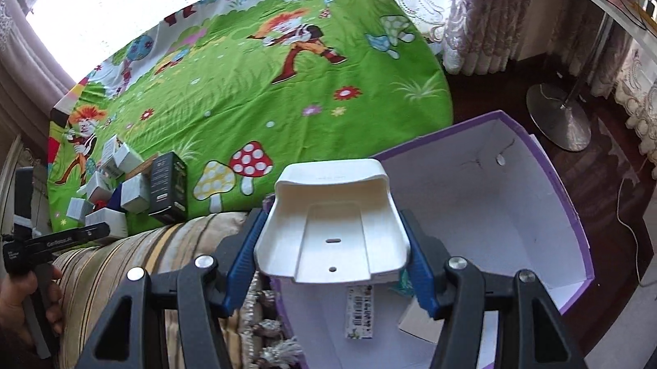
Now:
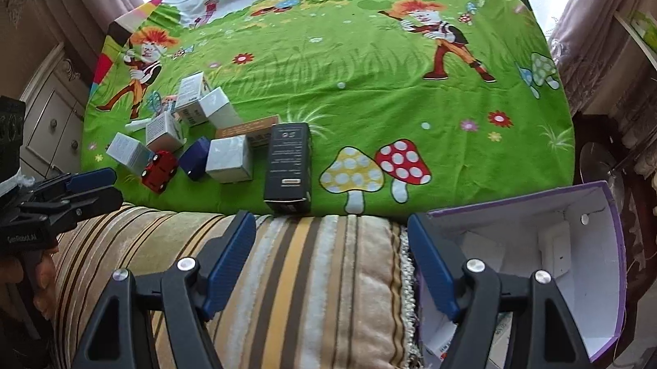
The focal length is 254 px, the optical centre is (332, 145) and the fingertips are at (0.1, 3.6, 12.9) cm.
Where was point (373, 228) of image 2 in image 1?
[223, 220]
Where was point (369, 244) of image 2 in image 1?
[214, 231]
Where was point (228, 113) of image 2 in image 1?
[131, 160]
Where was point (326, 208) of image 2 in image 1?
[196, 213]
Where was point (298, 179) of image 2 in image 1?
[165, 194]
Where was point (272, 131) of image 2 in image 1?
[153, 164]
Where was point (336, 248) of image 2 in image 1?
[185, 238]
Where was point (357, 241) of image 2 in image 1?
[203, 231]
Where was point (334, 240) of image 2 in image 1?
[186, 233]
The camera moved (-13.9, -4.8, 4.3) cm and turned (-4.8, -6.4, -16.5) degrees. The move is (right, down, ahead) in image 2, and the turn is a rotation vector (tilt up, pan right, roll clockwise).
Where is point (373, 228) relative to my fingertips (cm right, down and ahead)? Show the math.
Same point in image 1: (223, 220)
Lens distortion: too large to triangulate
Depth by eye ≈ 21.2 cm
Right of the camera ≈ 3.6 cm
Down from the camera ≈ 7.3 cm
From the fingertips = (right, down, depth) - fingertips = (3.6, 7.3, 21.2) - (0.1, 3.6, 12.9) = (3.5, 3.7, 8.3) cm
Would closing now pinch that exact spot? no
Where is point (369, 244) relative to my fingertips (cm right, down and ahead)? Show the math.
Same point in image 1: (214, 231)
Lens distortion: too large to triangulate
Depth by eye ≈ 19.3 cm
Right of the camera ≈ 3.0 cm
Down from the camera ≈ 8.0 cm
From the fingertips = (right, down, depth) - fingertips = (3.0, 8.0, 19.3) - (0.1, 3.6, 12.9) = (2.9, 4.4, 6.4) cm
Would closing now pinch that exact spot? no
